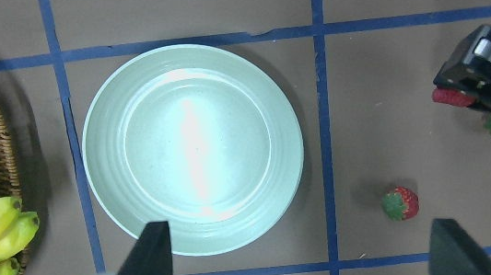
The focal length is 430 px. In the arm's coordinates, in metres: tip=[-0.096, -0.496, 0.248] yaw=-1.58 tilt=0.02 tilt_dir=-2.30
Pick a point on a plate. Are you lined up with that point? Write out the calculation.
Plate: at (192, 142)
Spot straight below the gripper: (283, 111)
Error right in the image ≈ -0.086 m
Error up in the image ≈ -0.030 m
Image right, in the arm's axes = (cos(yaw), sin(yaw)) = (cos(-1.58), sin(-1.58)) = (-0.009, -1.000)
Image up, in the arm's axes = (-sin(yaw), cos(yaw)) = (1.000, -0.009)
Move = error right × image right + error up × image up = -0.086 × (-0.009, -1.000) + (-0.030) × (1.000, -0.009) = (-0.029, 0.086) m
Target = tip + move = (-0.096, -0.496) + (-0.029, 0.086) = (-0.125, -0.410) m
Length of the move = √((-0.029)² + 0.086²) = 0.091 m
Lined up (within 0.02 m)? 0.091 ≥ 0.02, so no
